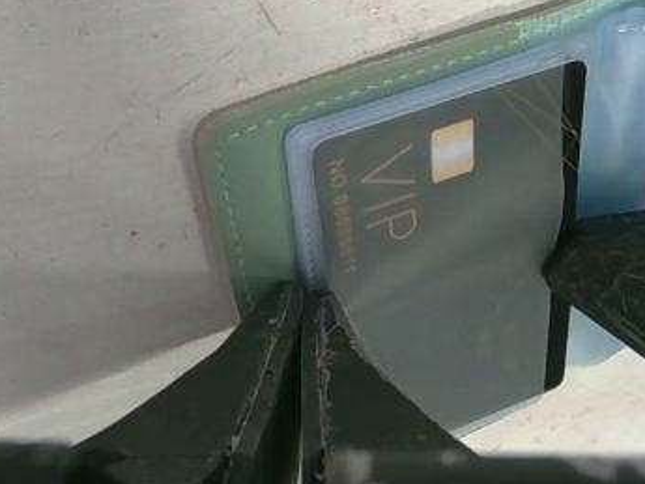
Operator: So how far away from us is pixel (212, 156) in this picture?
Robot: 12.7 cm.
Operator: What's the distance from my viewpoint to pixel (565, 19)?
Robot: 14.2 cm.
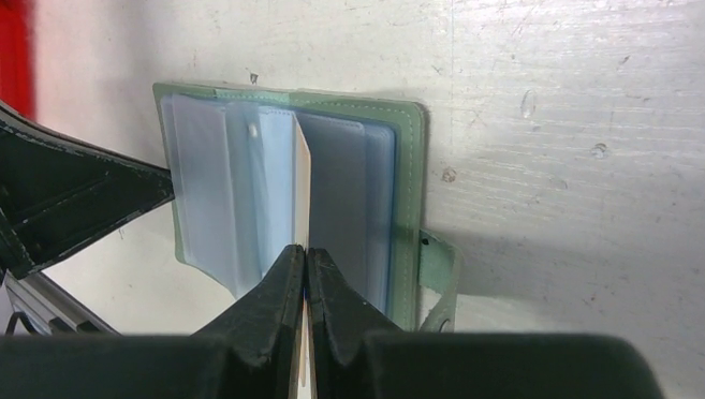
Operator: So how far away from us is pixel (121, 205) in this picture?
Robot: 23.0 cm.
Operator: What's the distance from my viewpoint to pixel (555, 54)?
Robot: 12.3 cm.
